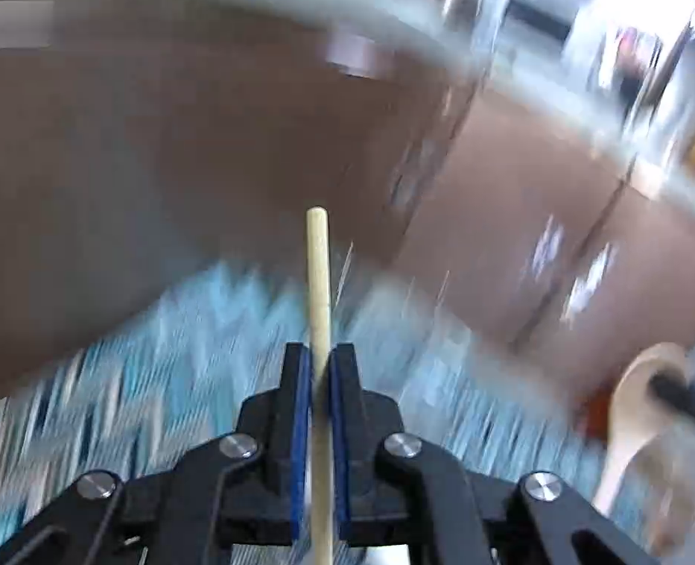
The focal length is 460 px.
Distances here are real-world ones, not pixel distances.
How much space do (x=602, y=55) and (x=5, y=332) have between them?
172.8 cm

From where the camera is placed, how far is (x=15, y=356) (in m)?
0.287

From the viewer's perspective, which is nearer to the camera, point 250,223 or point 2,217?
point 2,217

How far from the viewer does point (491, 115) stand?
108.6 centimetres

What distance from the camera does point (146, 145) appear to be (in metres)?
0.292

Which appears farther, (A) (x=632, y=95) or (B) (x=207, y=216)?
(A) (x=632, y=95)

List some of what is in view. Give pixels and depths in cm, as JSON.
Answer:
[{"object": "zigzag cloth", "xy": [149, 382], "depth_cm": 35.1}]

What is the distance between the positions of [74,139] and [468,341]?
1259mm

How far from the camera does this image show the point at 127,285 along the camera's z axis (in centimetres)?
36.7

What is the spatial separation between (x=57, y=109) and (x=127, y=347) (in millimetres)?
224

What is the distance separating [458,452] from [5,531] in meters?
0.396

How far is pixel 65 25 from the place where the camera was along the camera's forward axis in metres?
0.179

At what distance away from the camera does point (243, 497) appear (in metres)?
0.072

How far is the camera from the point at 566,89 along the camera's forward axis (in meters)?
1.388

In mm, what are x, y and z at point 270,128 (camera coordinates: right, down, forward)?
(-73, -147, 417)

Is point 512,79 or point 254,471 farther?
point 512,79

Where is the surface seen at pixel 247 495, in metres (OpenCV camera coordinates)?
(-0.017, 0.037, 0.072)

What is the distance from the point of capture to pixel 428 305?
4.476 ft
